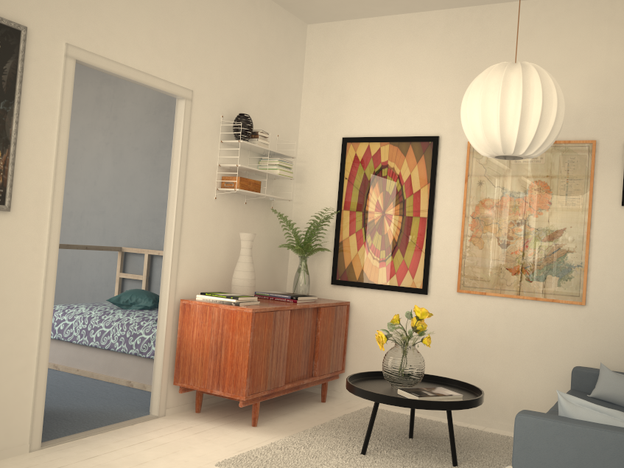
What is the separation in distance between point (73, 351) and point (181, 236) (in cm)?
167

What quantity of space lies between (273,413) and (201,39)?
2466 mm

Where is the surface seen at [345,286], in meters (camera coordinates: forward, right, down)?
(4.96, 0.25, 0.40)

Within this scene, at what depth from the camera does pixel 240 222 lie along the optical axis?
464cm

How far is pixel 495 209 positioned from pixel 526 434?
2.11 metres

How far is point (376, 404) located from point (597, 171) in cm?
205

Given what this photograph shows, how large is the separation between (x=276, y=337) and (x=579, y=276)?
6.42 feet

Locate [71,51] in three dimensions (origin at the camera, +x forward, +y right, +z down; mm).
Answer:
(3319, -1211, -915)

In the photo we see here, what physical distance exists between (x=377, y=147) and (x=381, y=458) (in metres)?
2.31

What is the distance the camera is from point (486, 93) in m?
3.32

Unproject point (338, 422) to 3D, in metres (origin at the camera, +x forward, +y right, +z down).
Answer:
(4.16, 0.17, 1.20)

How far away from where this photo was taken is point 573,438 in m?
2.47

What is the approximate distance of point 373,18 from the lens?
196 inches

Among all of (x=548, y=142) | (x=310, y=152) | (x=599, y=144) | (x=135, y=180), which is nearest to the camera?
(x=548, y=142)

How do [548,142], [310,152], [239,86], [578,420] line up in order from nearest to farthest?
[578,420], [548,142], [239,86], [310,152]

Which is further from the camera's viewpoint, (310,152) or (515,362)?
(310,152)

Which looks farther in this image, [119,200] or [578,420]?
[119,200]

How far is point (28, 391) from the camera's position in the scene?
3.24m

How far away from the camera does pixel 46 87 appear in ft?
10.6

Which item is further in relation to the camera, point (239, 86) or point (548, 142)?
point (239, 86)

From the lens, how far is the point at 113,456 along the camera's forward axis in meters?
3.28

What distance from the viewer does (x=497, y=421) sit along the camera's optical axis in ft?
14.2

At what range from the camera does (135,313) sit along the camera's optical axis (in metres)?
5.00
